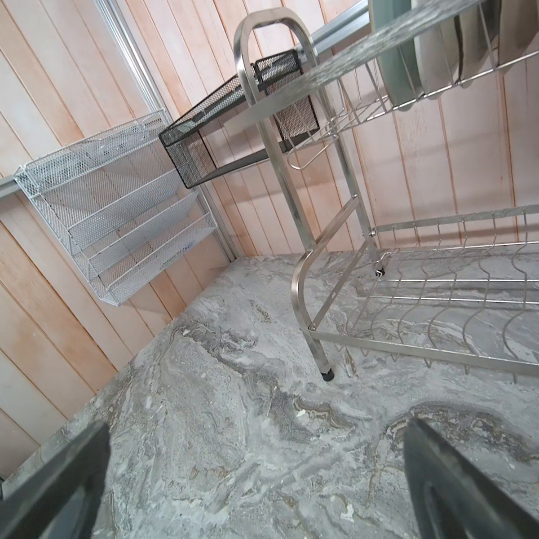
Operator check: the plate seen at (397, 62) left or right of TCP?
right
Please report the up or down distance, in the wrist camera image, between the gripper's pointing line and the plate seen at (397, 62). Answer in m.
up by 0.113 m
Along the approach direction, how far is the plate seen at (397, 62) past the fingertips? Answer in m.
0.194 m
